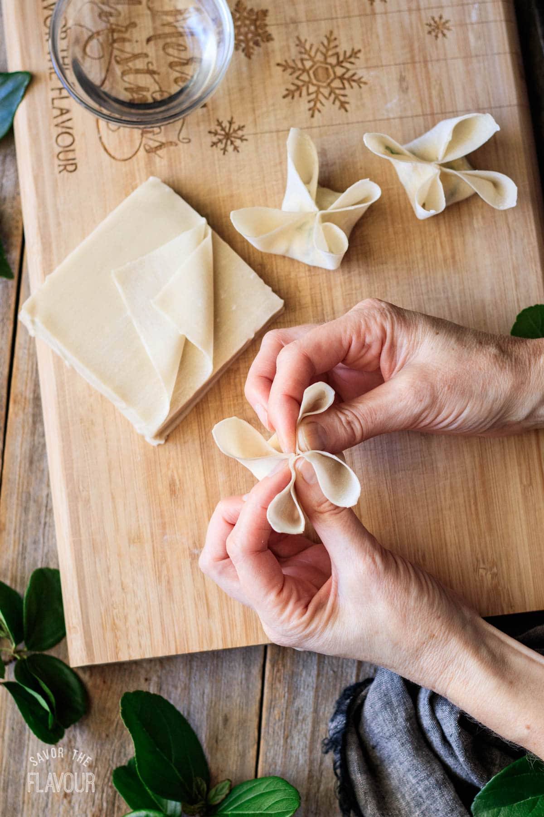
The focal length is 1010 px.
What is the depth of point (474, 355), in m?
0.46
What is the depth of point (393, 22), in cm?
50.7
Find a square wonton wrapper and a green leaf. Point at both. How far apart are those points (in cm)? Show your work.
Square wonton wrapper: pixel (152, 309), depth ≈ 48.4 cm
Green leaf: pixel (164, 747), depth ≈ 49.8 cm
Gap in the image plane ≈ 21.4 cm
Depth gap = 49.8 − 48.4 = 1.4 cm
Straight-line distance = √(gap in the image plane² + depth gap²) = √(21.4² + 1.4²) = 21.4 cm
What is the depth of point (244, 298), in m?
0.49
